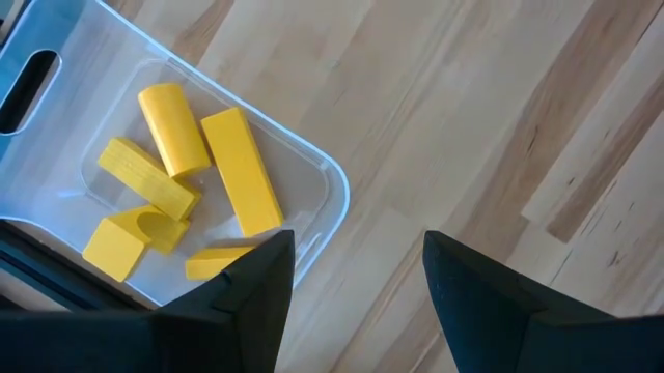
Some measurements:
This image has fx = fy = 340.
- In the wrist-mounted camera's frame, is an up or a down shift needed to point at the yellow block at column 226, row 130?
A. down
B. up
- B.
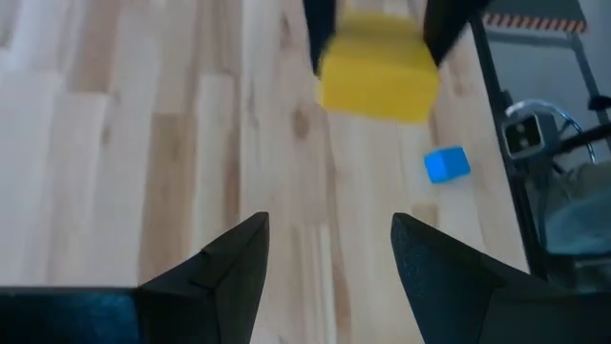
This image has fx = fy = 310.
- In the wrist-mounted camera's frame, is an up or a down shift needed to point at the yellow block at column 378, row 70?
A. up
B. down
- A.
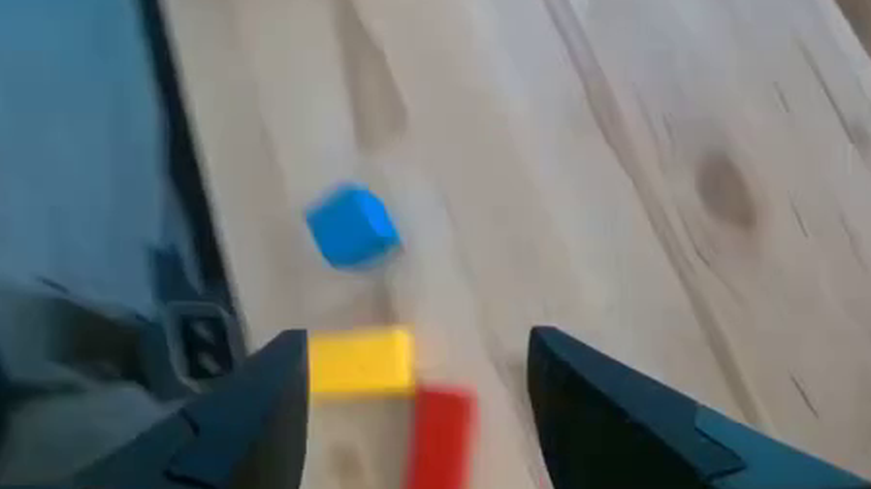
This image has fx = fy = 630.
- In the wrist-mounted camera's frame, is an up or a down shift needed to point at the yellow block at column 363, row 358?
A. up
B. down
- B.
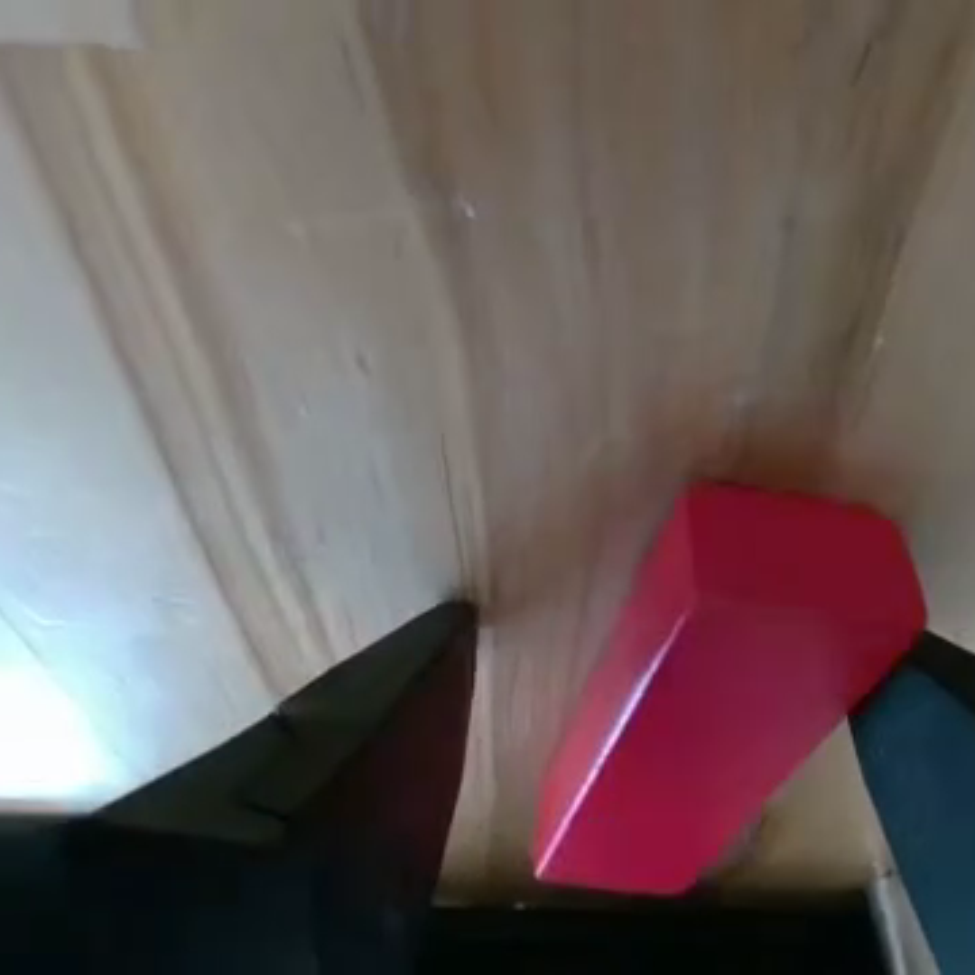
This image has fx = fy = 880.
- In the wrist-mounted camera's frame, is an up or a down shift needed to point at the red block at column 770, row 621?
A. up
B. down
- A.
